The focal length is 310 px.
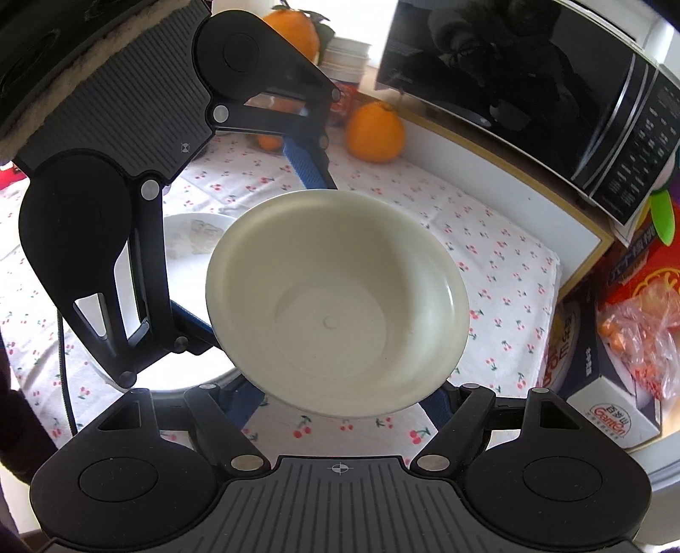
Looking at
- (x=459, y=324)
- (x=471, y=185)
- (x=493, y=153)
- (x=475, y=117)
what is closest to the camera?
(x=459, y=324)

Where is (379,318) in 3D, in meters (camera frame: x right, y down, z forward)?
(0.017, 0.012, 0.145)

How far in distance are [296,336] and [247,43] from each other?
0.420ft

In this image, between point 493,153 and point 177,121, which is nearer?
point 177,121

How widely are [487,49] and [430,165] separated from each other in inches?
9.29

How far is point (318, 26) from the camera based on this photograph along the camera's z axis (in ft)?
1.10

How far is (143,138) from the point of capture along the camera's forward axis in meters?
0.09

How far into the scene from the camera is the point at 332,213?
0.479 ft

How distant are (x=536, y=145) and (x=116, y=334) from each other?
49.8 centimetres

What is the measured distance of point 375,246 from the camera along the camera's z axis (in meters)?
0.15

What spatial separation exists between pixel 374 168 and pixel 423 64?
0.19m

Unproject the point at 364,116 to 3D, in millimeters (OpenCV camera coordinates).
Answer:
(36, -268, 431)

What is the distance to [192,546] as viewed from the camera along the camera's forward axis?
0.03 m

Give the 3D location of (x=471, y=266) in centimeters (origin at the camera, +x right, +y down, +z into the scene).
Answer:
(16.3, -3.3, 37.5)

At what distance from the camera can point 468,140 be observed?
0.45 m

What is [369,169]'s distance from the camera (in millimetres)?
467

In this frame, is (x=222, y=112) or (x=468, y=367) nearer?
(x=222, y=112)

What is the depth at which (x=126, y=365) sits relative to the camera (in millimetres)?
104

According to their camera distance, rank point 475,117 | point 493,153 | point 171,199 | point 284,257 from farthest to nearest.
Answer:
point 493,153, point 475,117, point 171,199, point 284,257

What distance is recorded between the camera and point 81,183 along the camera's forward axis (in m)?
0.07

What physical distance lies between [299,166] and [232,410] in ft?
0.38

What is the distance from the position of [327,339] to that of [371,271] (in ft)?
0.13

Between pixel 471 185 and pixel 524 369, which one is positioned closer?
pixel 524 369
